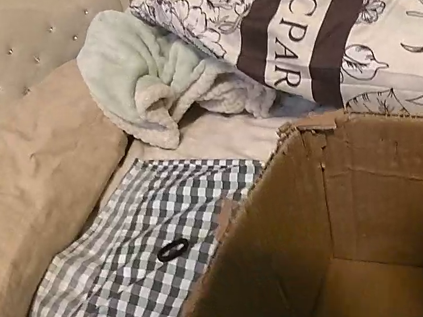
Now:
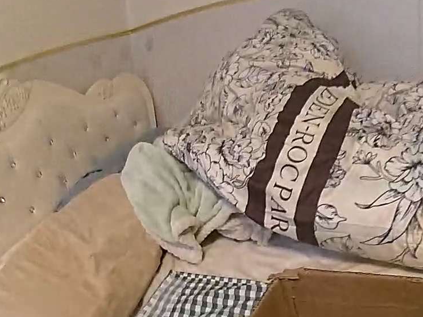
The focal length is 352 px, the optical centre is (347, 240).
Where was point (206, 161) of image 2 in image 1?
[182, 8]
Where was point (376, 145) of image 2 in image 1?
out of view
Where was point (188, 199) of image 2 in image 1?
[160, 65]
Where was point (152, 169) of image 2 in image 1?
[114, 36]
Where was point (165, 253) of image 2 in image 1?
[131, 139]
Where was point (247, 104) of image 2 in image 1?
out of view
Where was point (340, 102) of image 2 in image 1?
out of view
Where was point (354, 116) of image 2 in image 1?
out of view
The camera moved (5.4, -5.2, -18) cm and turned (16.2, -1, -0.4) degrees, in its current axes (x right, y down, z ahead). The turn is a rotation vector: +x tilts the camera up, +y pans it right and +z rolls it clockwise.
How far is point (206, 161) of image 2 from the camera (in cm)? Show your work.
In image 1: (182, 8)
Lens distortion: too large to triangulate
Depth ≈ 62.2 cm
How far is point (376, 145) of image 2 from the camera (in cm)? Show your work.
In image 1: out of view, so can't triangulate
Depth ≈ 58.9 cm
